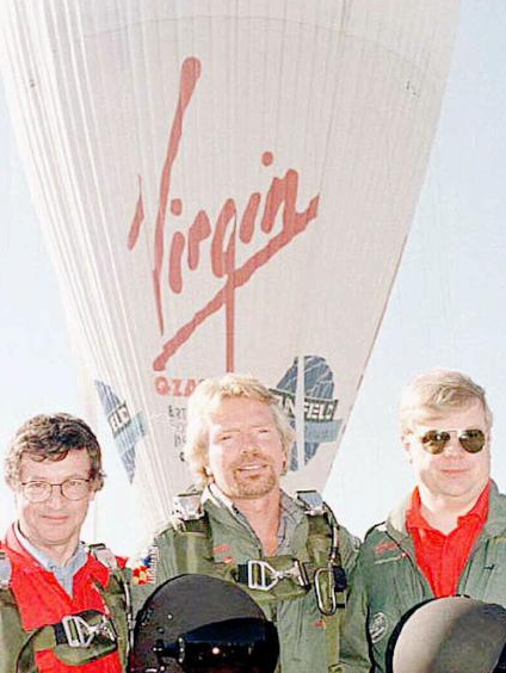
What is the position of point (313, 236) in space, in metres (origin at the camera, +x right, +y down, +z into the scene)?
(0.62, -1.03, 15.27)

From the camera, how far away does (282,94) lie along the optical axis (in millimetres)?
15339

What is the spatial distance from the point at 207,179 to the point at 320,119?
1.41 meters

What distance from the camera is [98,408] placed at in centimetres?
1594

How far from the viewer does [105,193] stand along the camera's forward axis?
1542cm

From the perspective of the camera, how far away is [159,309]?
15.0 m

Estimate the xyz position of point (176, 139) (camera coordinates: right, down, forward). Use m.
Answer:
(-0.80, -2.04, 15.21)

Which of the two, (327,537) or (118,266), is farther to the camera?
(118,266)

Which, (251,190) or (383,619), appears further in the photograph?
(251,190)

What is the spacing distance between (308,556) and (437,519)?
0.39 m

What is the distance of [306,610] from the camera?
433 cm

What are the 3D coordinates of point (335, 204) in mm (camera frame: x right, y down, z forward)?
(871, -1385, 15482)

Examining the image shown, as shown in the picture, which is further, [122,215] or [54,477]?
[122,215]

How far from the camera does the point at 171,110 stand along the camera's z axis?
15.2m

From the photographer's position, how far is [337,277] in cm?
1559

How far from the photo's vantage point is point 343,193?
15.5 meters

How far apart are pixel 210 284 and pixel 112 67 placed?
8.43ft

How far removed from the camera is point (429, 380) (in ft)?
13.8

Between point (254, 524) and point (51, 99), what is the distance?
484 inches

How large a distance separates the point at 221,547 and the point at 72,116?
12.0 meters

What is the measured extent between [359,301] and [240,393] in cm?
1160
